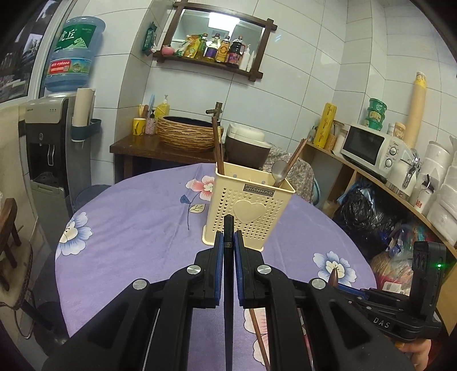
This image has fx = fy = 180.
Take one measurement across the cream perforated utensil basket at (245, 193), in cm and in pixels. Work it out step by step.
Physical size ≈ 13.0 cm
Edge pixels: (210, 202), (280, 217)
Apparent size = √((280 - 210)² + (217 - 202)²) = 72 px
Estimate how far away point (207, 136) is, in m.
0.828
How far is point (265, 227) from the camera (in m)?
0.325
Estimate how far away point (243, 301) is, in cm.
6.4
